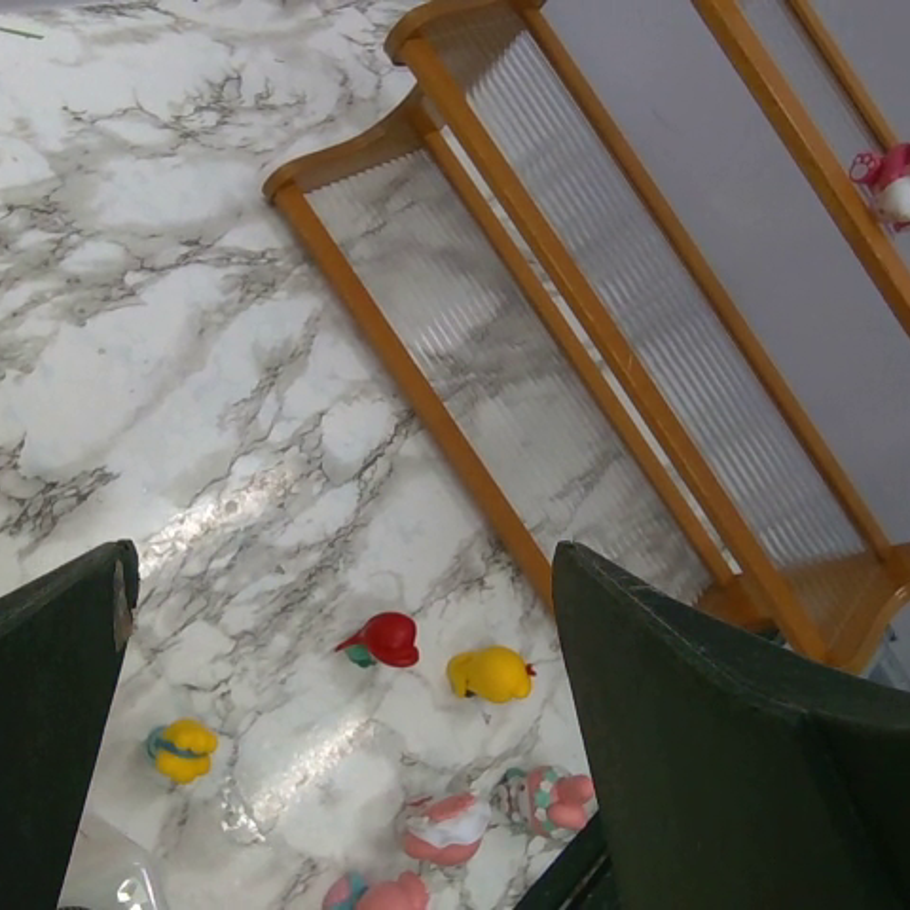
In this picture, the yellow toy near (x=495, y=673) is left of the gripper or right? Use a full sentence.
The yellow toy near (x=495, y=673) lies to the gripper's right.

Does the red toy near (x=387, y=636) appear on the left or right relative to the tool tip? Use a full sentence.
To grasp the red toy near (x=387, y=636), the jaws have to slide right.

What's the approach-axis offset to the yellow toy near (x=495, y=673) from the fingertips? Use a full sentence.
Moving straight along its axis, the tool tip reaches the level of the yellow toy near (x=495, y=673) after 12.4 cm.

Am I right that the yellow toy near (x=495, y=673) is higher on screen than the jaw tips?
No.

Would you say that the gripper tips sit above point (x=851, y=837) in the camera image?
Yes.

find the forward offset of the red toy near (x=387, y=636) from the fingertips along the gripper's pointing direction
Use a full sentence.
Measured along the approach axis, the fingertips are short of the red toy near (x=387, y=636) by 13.1 cm.

